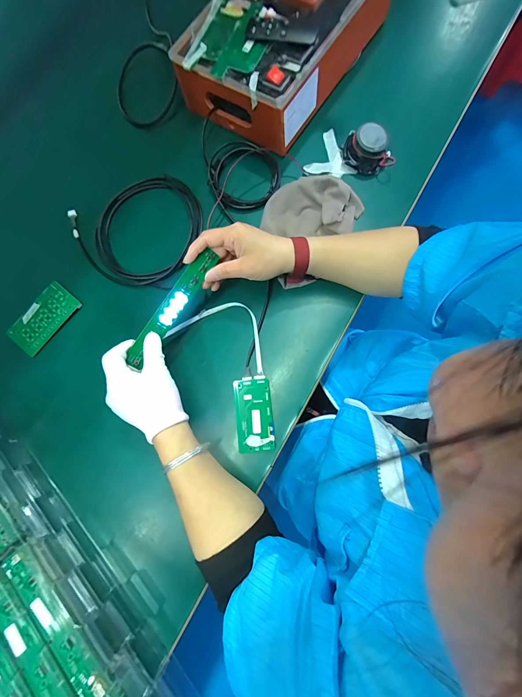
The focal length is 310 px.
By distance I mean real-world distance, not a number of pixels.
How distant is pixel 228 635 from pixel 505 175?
1879 millimetres

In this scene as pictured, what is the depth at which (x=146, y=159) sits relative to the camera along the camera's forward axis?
22.64 inches

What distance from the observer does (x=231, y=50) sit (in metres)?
0.430

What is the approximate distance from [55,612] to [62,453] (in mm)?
178

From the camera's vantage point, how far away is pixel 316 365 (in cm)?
43.5

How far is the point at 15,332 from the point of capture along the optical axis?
1.521ft

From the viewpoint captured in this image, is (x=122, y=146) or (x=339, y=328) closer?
(x=339, y=328)

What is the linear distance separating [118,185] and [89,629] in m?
0.691

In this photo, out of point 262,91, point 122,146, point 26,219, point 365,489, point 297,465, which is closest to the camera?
point 365,489

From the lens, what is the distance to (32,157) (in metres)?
0.606

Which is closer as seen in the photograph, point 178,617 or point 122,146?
point 178,617

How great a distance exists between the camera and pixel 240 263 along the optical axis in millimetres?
388

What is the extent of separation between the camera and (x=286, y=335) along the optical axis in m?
0.446

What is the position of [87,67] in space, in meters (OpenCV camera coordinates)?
(-0.305, -0.495, 0.549)

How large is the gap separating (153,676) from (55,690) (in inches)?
3.88

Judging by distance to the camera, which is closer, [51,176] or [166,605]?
[166,605]

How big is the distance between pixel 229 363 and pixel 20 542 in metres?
0.320

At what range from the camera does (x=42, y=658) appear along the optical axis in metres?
0.333

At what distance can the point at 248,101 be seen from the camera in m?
0.443

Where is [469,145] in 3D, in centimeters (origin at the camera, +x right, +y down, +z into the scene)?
(86.1, -83.7, 128.4)

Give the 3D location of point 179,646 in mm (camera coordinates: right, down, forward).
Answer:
(-99, 362, 379)

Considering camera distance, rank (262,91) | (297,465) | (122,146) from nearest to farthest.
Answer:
(262,91)
(297,465)
(122,146)

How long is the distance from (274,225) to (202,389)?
0.884 feet
